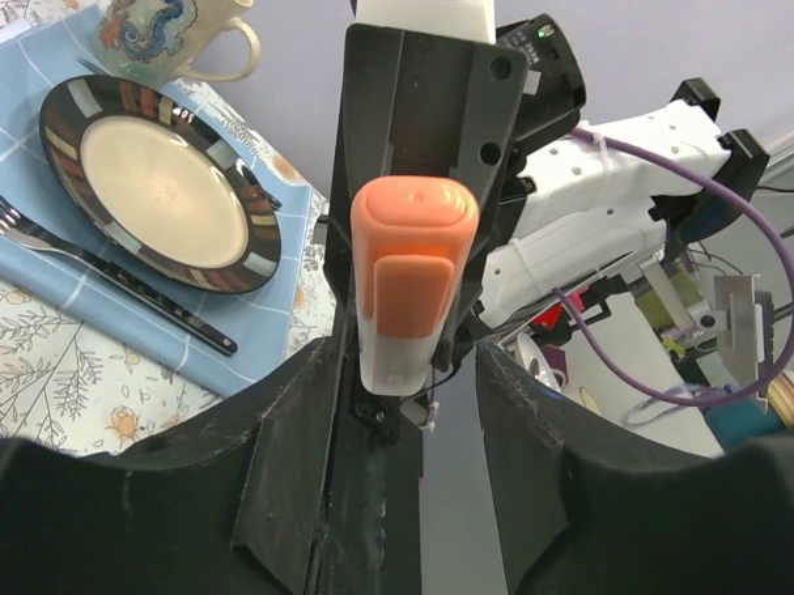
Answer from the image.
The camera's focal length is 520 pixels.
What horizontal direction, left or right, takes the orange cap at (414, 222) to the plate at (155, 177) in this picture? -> left
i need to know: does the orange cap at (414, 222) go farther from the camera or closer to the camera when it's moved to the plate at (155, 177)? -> farther
